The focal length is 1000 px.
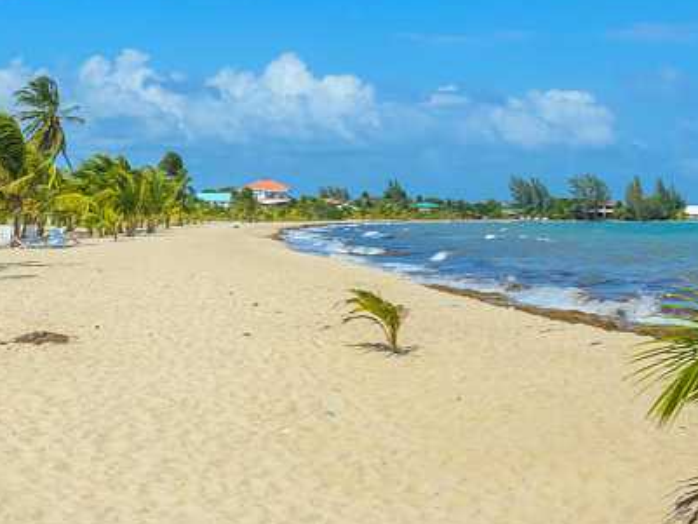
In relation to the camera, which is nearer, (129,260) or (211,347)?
(211,347)

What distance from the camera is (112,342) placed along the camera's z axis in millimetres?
12120

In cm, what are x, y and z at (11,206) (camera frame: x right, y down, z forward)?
(-1376, -226, 3943)

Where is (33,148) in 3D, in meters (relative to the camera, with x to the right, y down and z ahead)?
(-12.61, -4.52, 38.78)

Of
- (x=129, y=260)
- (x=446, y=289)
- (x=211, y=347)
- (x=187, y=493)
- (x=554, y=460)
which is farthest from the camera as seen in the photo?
(x=129, y=260)

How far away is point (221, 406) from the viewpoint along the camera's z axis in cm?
880

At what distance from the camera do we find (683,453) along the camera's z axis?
8002 mm

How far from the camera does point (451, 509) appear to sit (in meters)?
6.36

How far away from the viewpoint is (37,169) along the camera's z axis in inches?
1499

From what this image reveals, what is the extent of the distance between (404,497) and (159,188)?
60969 millimetres

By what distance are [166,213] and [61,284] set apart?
56.6 metres

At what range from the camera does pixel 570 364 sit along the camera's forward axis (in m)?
12.2

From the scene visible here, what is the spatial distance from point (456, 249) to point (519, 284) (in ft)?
94.7

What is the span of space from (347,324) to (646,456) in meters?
7.36

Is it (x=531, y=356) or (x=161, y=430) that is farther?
(x=531, y=356)

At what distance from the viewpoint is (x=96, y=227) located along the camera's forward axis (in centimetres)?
5630

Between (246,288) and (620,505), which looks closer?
(620,505)

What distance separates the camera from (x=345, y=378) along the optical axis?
10.6 metres

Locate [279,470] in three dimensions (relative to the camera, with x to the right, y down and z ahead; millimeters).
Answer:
(-491, 1435, 6891)

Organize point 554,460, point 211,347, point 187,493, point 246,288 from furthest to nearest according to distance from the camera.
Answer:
1. point 246,288
2. point 211,347
3. point 554,460
4. point 187,493

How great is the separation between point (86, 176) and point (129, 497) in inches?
1883

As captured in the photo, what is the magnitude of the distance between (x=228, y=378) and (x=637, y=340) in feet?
23.8

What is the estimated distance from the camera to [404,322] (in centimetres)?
1538
